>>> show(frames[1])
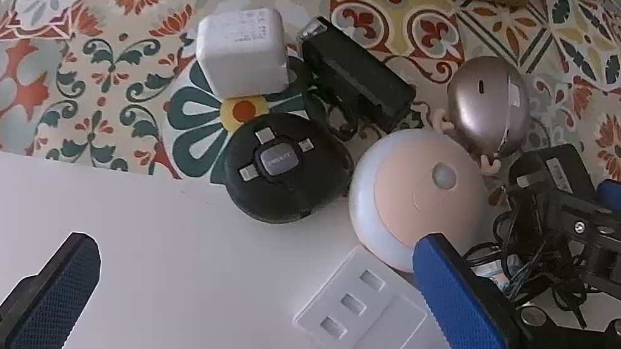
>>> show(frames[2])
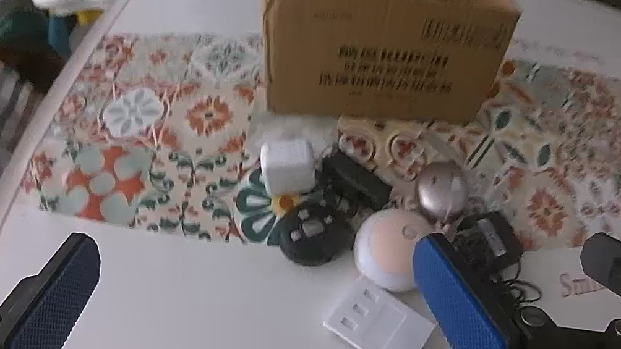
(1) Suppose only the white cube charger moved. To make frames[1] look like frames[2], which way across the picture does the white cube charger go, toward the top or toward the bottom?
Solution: Toward the bottom.
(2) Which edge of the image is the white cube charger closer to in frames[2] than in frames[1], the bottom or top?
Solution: Bottom.
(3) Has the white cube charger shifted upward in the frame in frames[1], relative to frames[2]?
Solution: Yes.
